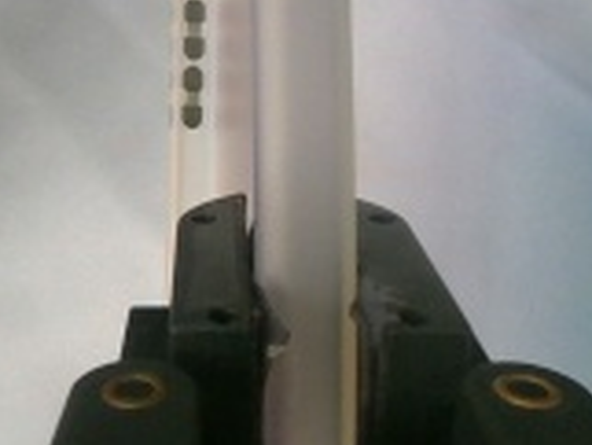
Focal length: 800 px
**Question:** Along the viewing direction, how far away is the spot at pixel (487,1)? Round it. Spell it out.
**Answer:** eleven inches

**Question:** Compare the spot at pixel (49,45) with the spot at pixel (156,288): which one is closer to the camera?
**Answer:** the spot at pixel (156,288)

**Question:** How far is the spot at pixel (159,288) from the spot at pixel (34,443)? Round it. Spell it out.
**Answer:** three inches

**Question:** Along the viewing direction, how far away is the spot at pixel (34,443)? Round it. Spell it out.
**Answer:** eleven inches

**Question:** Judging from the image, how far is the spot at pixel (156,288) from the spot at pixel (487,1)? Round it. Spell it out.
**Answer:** six inches

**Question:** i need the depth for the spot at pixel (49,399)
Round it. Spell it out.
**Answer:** eleven inches

